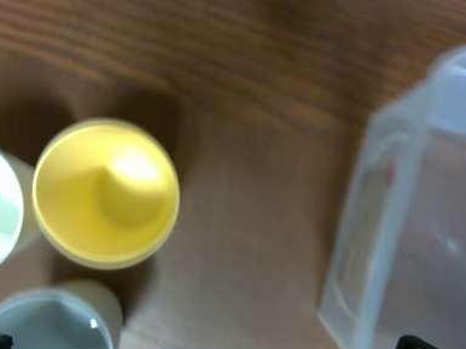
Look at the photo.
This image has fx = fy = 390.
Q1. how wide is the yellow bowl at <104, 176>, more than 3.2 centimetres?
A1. yes

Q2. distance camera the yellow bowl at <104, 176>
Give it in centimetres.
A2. It's 28.6 centimetres away.

